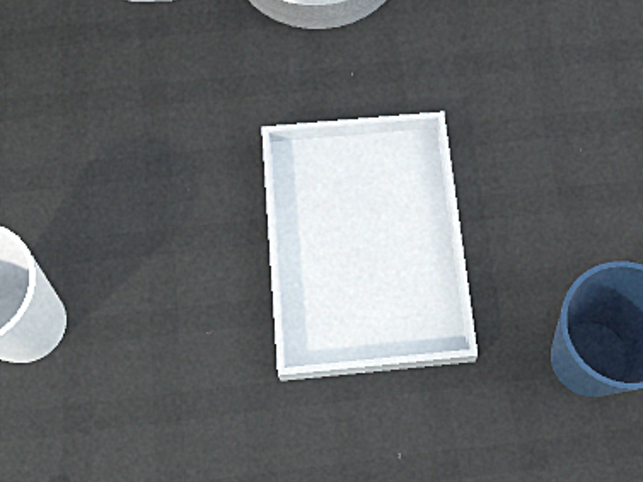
Can you tell if the tray seen at [365, 247] is more than 1000 mm away from the camera?
[1] No
[2] Yes

[1] No

So how far is the tray seen at [365, 247] from point [430, 283]?
[1] 47 mm
[2] 31 mm
[3] 20 mm
[4] 13 mm

[1] 47 mm

In three-dimensional space, how far apart are point [393, 121] and point [272, 372]?
[1] 178 mm
[2] 57 mm
[3] 122 mm
[4] 84 mm

[1] 178 mm

